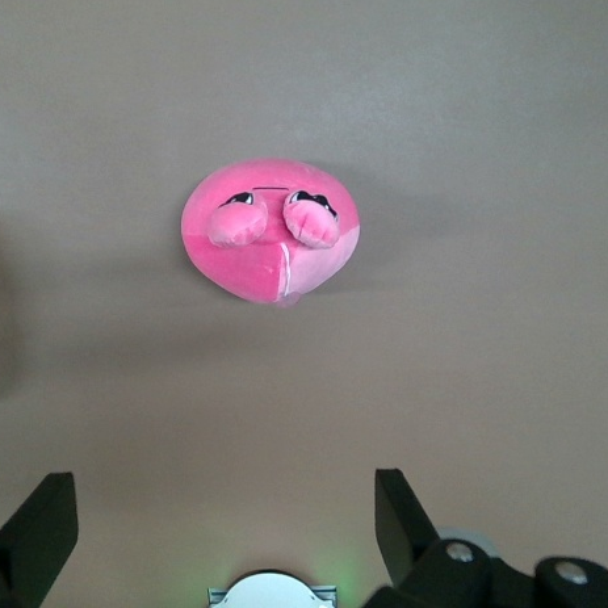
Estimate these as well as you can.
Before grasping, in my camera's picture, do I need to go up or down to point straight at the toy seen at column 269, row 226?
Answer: Up.
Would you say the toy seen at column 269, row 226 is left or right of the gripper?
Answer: Right.
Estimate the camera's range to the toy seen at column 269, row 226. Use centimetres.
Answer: 46.2 cm.
